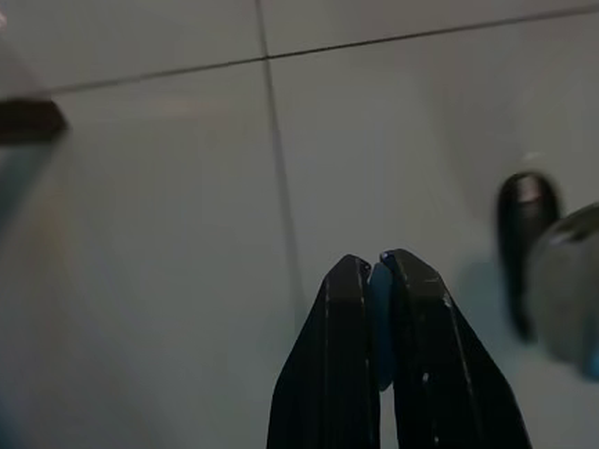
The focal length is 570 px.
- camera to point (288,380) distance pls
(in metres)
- 0.079 m.
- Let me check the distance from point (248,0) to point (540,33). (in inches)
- 12.3 in.
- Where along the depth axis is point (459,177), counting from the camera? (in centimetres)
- 59.3 cm.
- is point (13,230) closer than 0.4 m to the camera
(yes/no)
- No.
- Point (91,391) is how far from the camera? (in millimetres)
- 838 mm.
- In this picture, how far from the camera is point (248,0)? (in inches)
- 24.2 in.
